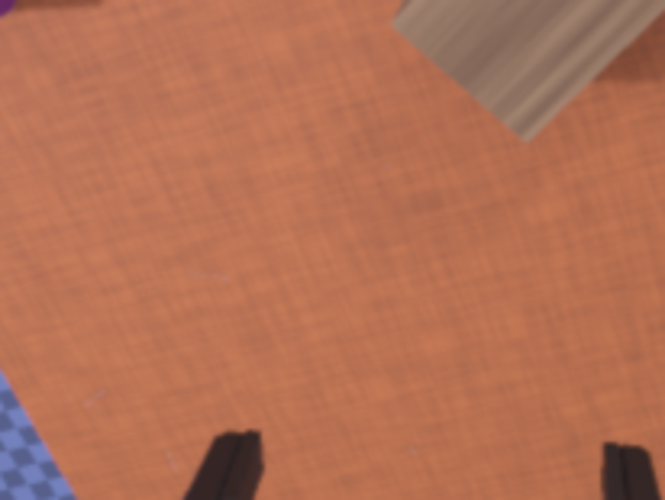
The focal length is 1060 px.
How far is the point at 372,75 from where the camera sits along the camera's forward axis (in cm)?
29.2

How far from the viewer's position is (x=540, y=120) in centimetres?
24.4

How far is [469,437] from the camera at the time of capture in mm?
347

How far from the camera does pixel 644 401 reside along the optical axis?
0.328 metres

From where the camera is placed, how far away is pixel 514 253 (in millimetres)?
311

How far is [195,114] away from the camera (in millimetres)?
309

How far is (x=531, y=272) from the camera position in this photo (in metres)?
0.313

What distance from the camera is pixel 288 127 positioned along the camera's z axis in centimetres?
30.5

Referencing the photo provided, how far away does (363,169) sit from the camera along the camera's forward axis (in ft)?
1.008
